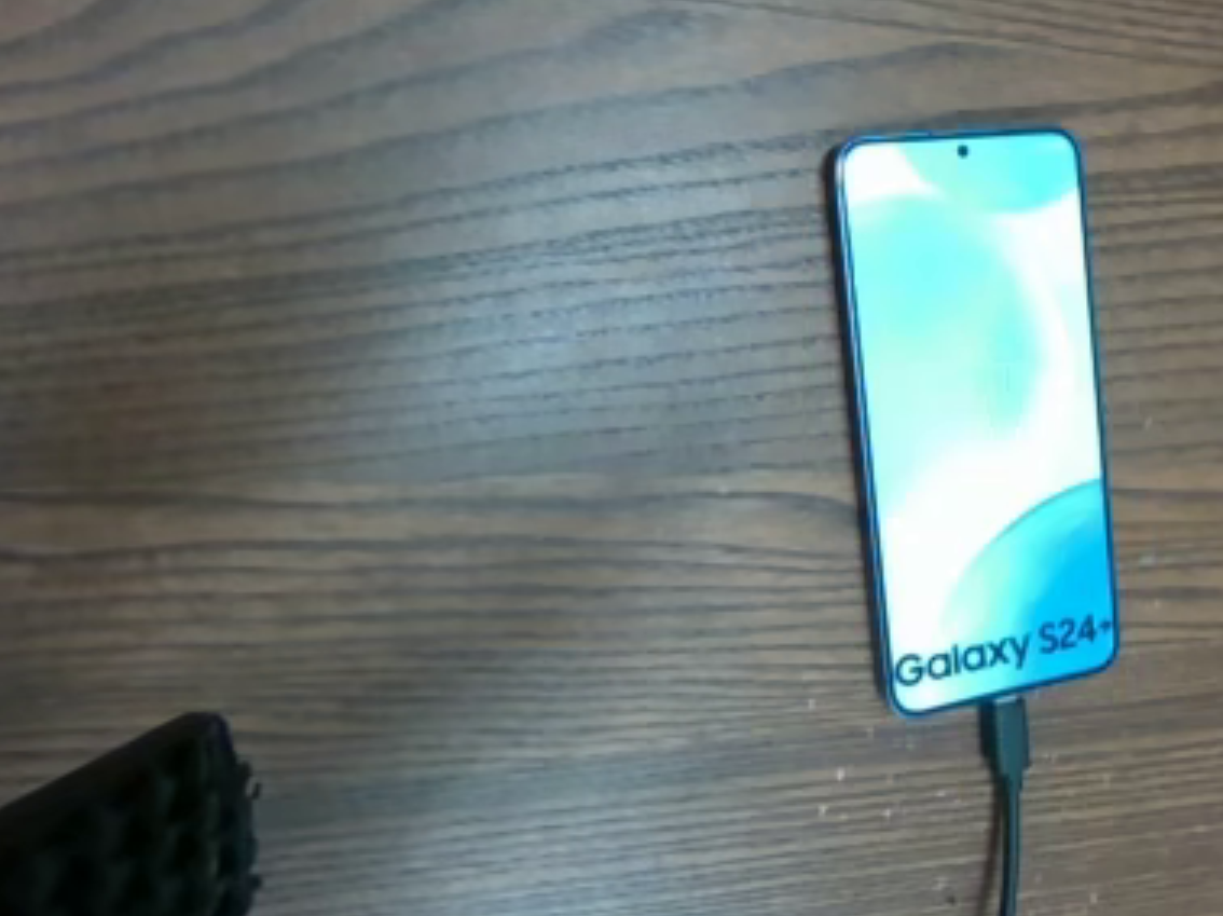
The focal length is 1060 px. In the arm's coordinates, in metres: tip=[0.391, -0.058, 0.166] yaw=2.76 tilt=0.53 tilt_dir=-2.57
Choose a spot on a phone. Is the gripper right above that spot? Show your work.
Phone: pixel (962, 234)
Spot straight below the gripper: (520, 519)
Offset right in the image ≈ 0.115 m
Offset up in the image ≈ 0.074 m
Image right, in the arm's axes = (cos(yaw), sin(yaw)) = (cos(2.76), sin(2.76)) = (-0.928, 0.372)
Image up, in the arm's axes = (-sin(yaw), cos(yaw)) = (-0.372, -0.928)
Move = offset right * image right + offset up * image up = 0.115 * (-0.928, 0.372) + 0.074 * (-0.372, -0.928) = (-0.134, -0.026) m
New position = tip + move = (0.391, -0.058) + (-0.134, -0.026) = (0.257, -0.084) m
Distance to move = sqrt((-0.134)^2 + (-0.026)^2) = 0.136 m
Lined up (within 0.02 m)? 0.136 >= 0.02, so no
